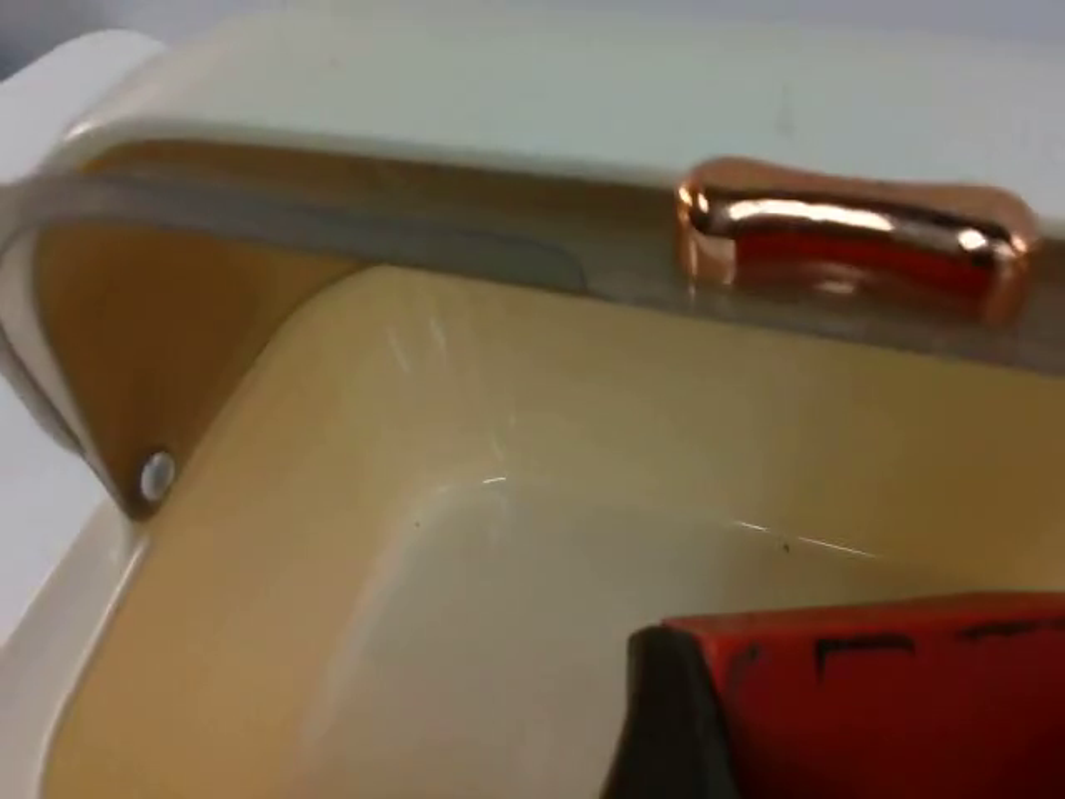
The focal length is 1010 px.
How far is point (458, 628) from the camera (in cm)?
38.3
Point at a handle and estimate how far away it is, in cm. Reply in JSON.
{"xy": [759, 223], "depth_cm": 13.7}
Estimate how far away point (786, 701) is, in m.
0.10
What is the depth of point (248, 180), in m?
0.17
